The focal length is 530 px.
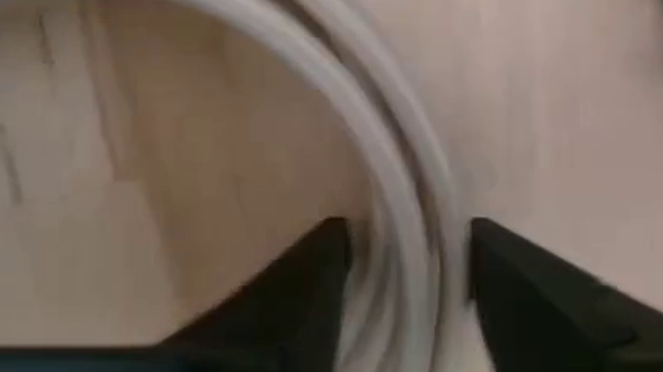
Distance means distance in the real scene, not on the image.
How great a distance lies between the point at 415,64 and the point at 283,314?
5.0cm

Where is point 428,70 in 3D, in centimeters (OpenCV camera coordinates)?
(1.8, -2.1, 9.4)

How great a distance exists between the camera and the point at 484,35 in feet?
0.319

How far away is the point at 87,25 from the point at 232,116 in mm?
28

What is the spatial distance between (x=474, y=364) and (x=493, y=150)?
0.049 meters

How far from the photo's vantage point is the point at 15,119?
9.1 centimetres

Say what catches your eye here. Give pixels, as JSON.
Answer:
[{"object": "white USB cable", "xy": [242, 2]}]

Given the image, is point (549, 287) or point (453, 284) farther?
point (453, 284)

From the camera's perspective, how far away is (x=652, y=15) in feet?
0.337

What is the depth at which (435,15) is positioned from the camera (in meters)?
0.094

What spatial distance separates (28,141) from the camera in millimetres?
92

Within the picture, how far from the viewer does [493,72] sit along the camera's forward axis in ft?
0.323

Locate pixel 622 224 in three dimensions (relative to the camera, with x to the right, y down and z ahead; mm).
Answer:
(63, 8, 112)

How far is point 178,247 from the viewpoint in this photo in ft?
0.322

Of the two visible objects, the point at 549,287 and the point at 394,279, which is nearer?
the point at 549,287

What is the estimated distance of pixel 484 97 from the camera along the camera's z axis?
0.098 meters
